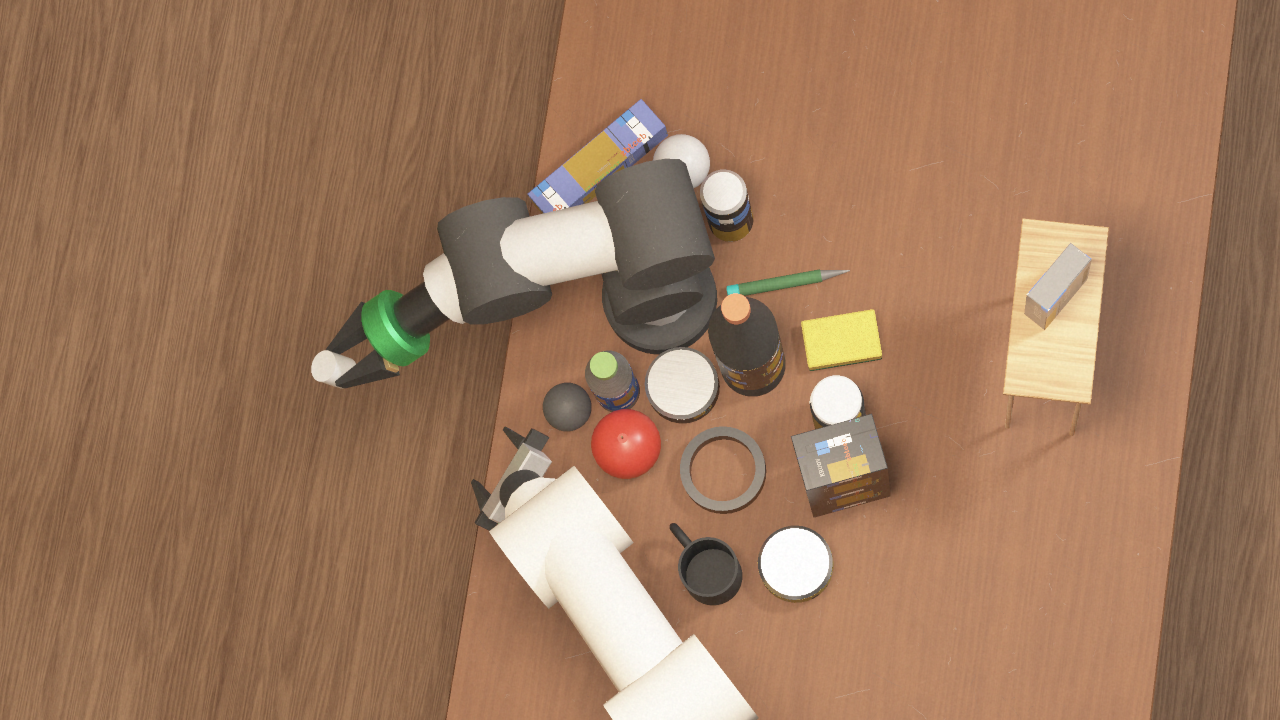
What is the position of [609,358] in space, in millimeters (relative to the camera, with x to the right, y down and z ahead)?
(-34, -2, 3274)

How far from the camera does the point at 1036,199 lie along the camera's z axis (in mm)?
3416

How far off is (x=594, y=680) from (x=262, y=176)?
1.178 meters

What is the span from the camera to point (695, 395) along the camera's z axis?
337.3 centimetres

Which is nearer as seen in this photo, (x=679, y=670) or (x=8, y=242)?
(x=679, y=670)

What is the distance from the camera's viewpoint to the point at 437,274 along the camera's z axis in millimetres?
3207

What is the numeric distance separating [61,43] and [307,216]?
0.460 m

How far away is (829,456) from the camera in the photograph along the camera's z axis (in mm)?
3183

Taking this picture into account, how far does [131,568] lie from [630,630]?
1441mm

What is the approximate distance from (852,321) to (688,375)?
0.654 ft

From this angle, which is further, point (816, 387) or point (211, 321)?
point (211, 321)

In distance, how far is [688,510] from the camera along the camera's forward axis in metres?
3.382

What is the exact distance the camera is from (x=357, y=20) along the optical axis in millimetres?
4253

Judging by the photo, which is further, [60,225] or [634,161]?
[60,225]

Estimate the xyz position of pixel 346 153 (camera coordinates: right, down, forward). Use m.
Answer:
(-0.421, -0.296, 4.213)

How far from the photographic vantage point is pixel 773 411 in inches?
133.70

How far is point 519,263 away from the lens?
10.361 ft
